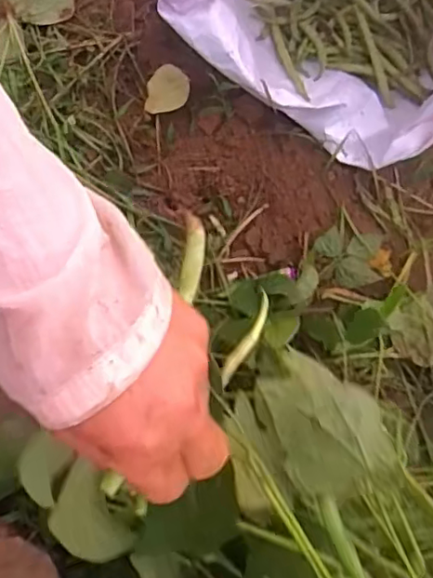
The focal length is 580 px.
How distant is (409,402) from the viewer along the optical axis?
0.665m

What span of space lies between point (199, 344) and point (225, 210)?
441 millimetres

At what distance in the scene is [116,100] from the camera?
2.405 feet

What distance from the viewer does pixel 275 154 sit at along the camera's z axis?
712mm

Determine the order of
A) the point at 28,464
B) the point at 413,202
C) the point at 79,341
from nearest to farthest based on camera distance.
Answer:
the point at 79,341 → the point at 28,464 → the point at 413,202

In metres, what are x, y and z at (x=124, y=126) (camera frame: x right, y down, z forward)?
(-0.121, -0.212, 0.726)

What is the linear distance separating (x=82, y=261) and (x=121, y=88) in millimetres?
550

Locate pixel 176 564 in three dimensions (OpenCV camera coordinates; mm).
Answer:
(-34, 203, 482)

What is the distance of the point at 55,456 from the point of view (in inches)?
15.71

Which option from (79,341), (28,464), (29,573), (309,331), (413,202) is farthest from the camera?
(413,202)

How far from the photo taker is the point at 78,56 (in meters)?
0.728

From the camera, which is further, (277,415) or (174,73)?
(174,73)

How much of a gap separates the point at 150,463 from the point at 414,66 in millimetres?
633

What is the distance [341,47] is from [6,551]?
0.629 meters

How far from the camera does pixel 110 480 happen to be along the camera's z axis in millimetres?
277

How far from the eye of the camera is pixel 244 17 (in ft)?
2.302

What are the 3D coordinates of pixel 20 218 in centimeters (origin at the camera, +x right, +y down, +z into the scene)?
(-8.5, -3.0, 24.3)

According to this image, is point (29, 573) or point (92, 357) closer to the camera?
point (92, 357)

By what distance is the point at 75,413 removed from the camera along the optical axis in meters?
0.251

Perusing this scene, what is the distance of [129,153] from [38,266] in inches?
19.48

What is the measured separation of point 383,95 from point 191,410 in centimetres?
57.4

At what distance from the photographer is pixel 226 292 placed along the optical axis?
0.670 m

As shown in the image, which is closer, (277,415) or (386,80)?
(277,415)
